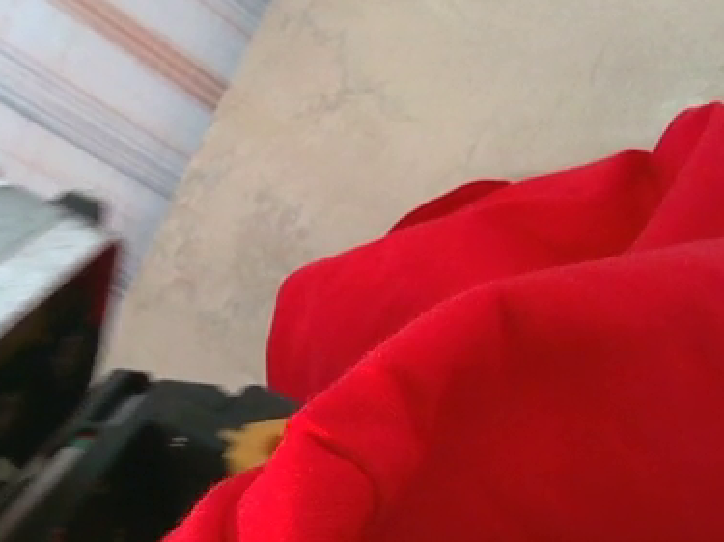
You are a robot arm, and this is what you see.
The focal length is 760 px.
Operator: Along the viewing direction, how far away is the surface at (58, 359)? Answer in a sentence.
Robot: The surface at (58, 359) appears at a camera distance of 13.4 centimeters.
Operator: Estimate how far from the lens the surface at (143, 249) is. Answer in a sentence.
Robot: Looking through the camera, the surface at (143, 249) is about 78.3 centimeters away.
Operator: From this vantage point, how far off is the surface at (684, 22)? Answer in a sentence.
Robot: Along the camera's viewing axis, the surface at (684, 22) is 38.5 centimeters out.
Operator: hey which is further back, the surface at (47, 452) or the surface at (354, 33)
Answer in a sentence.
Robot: Seen from the camera, of the surface at (47, 452) and the surface at (354, 33) the further one is the surface at (354, 33).
